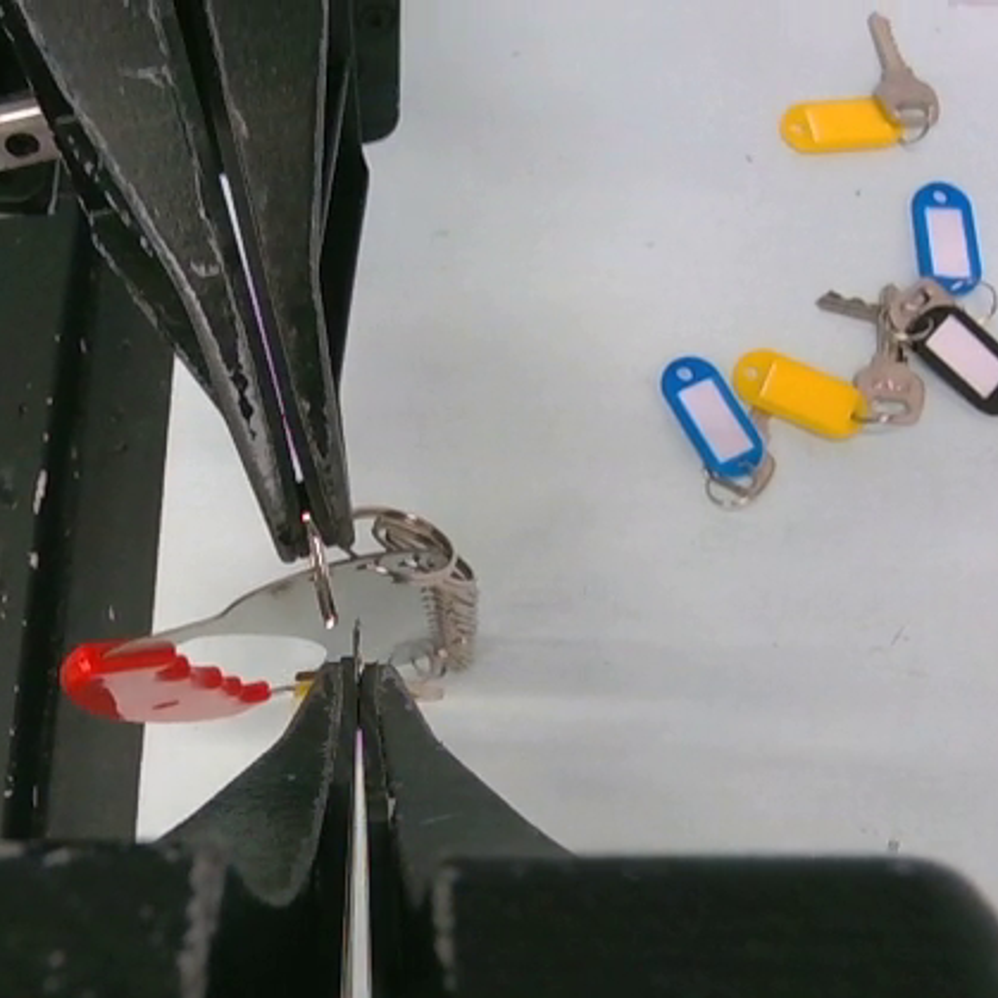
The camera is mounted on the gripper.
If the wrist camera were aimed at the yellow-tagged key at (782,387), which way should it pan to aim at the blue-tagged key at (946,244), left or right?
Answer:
right
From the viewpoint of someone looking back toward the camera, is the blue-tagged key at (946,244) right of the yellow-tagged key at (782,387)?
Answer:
no
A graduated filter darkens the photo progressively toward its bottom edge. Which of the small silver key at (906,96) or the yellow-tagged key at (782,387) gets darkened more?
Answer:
the yellow-tagged key
